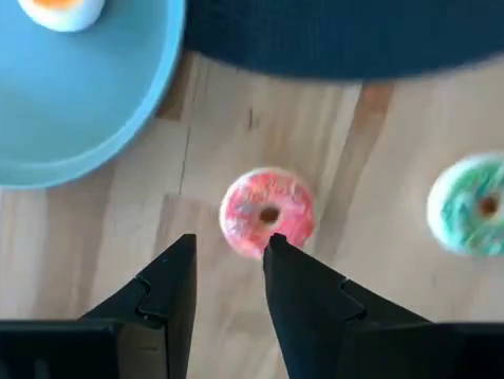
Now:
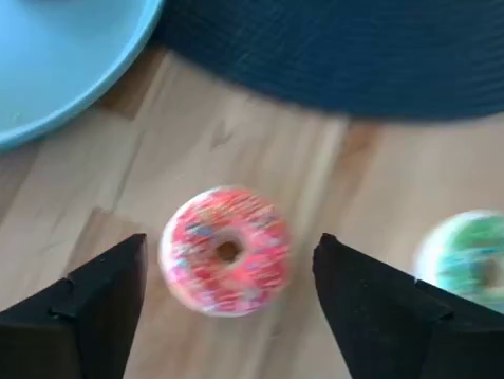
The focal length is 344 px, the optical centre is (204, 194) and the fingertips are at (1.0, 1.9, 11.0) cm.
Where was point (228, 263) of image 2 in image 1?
[270, 224]
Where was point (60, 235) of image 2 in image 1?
[147, 218]
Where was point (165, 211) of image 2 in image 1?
[220, 187]
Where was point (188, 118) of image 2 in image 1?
[224, 108]
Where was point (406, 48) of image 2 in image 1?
out of view
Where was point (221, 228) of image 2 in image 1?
[260, 203]
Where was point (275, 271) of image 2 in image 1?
[304, 228]
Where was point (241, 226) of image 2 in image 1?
[275, 199]
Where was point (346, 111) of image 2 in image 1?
[358, 77]
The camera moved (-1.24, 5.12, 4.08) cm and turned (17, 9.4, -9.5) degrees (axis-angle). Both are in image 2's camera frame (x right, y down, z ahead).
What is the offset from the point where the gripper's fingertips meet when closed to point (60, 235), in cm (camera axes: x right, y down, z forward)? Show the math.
In image 1: (147, 218)
Lens distortion: small
Without the rotation = (147, 218) rotated by (-17, -9.4, 9.5) degrees = (68, 313)
Parallax in y = 313 - 235 = 78 px
Pixels from centre = 313 - 194 = 119 px
Depth = (focal length * move down - pixels from centre * move ahead) / parallax = (344 * 5.12 - 119 * 4.08) / 78 = (1761.28 - 485.52) / 78 = 1275.76 / 78 = 16.4 cm
Right of the camera = (x - centre x) * depth / focal length = (60 - 204) * 16.4 / 344 = -6.9 cm
Down from the camera = (y - centre y) * depth / focal length = (235 - 194) * 16.4 / 344 = 2.0 cm
Offset = (right, down, depth) - fingertips = (-6.9, 2.0, 16.4) - (1.0, 1.9, 11.0) = (-7.9, 0.1, 5.4) cm
Is that point where the fingertips would close? no
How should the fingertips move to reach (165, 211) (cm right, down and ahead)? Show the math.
In image 1: (220, 187)
Lens distortion: small
Without the rotation = (220, 187) rotated by (-17, -9.4, 9.5) degrees = (155, 290)
Parallax in y = 290 - 211 = 79 px
Pixels from centre = 290 - 194 = 96 px
Depth = (focal length * move down - pixels from centre * move ahead) / parallax = (344 * 5.12 - 96 * 4.08) / 79 = (1761.28 - 391.68) / 79 = 1369.6 / 79 = 17.3 cm
Right of the camera = (x - centre x) * depth / focal length = (165 - 204) * 17.3 / 344 = -2.0 cm
Down from the camera = (y - centre y) * depth / focal length = (211 - 194) * 17.3 / 344 = 0.9 cm
Offset = (right, down, depth) - fingertips = (-2.0, 0.9, 17.3) - (1.0, 1.9, 11.0) = (-3.0, -1.0, 6.3) cm
Is that point where the fingertips would close? no
